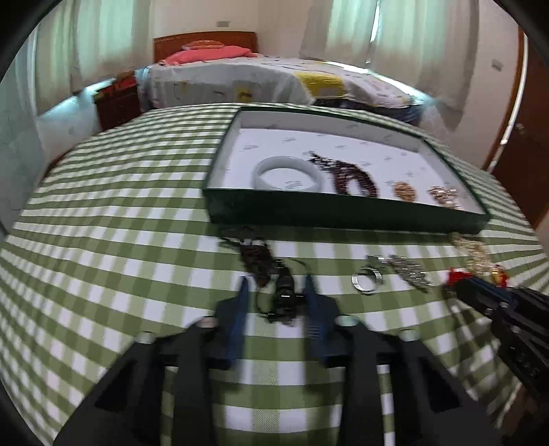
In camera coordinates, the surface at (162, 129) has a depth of 300 millimetres.
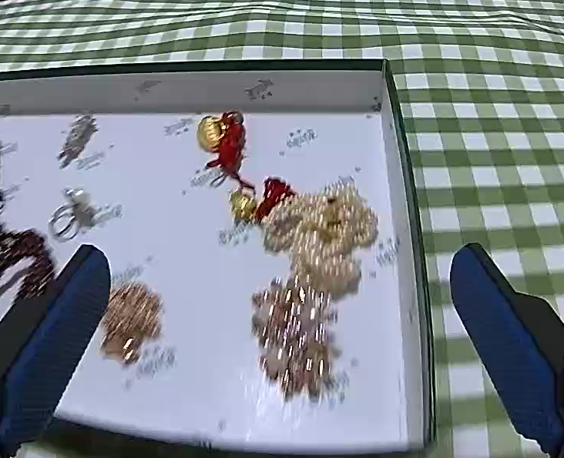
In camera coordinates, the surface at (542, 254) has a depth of 217 millimetres.
